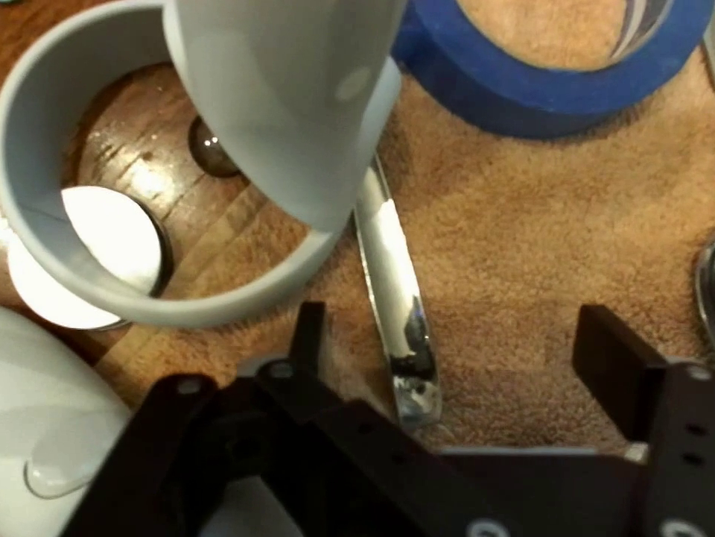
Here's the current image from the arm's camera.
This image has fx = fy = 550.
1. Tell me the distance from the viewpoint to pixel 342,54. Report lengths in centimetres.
9.2 cm
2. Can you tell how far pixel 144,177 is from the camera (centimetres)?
17.2 cm
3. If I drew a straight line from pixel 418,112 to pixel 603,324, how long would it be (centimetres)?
9.1 cm
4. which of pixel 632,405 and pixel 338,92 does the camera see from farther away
pixel 632,405
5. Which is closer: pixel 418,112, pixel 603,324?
pixel 603,324
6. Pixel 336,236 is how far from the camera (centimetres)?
15.4 cm
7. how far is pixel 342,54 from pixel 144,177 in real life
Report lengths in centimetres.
10.3 cm
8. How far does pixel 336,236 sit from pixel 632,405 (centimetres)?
8.6 cm
